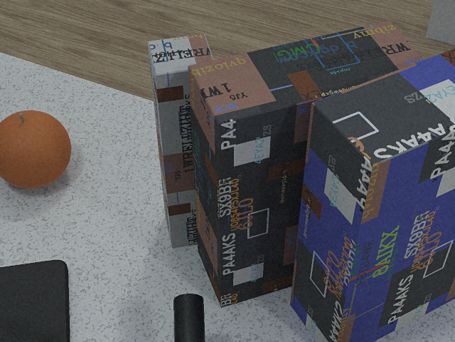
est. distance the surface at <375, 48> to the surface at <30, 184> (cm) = 33.9
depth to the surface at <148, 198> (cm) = 68.1
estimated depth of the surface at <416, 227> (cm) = 47.8
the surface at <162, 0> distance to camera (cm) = 208.6
